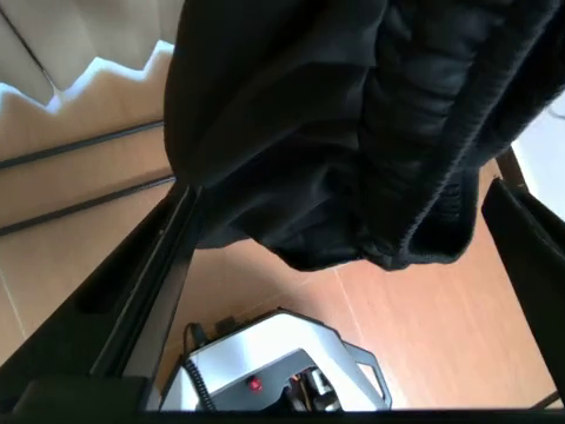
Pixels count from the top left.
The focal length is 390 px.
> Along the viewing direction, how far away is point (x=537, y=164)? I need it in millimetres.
1351 mm
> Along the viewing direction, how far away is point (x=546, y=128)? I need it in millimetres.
1277 mm
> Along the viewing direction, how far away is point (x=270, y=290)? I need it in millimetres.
1179 mm
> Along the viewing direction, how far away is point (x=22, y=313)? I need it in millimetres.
1014 mm
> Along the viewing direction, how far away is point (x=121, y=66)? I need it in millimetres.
1171 mm
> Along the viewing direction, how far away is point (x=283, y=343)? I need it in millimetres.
921 mm
